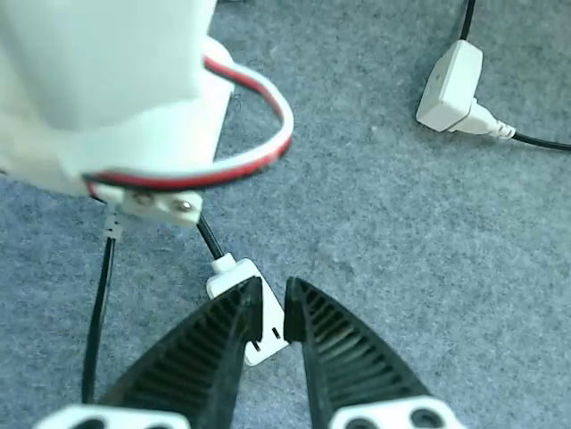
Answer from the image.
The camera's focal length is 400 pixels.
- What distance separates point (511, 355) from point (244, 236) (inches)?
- 6.8 inches.
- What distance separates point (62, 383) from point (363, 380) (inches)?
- 7.2 inches.
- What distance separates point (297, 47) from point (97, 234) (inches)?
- 6.3 inches.
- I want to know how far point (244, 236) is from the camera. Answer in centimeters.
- 22.7 centimeters.
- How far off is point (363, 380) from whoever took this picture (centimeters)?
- 8.5 centimeters.
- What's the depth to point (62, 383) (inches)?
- 8.0 inches.
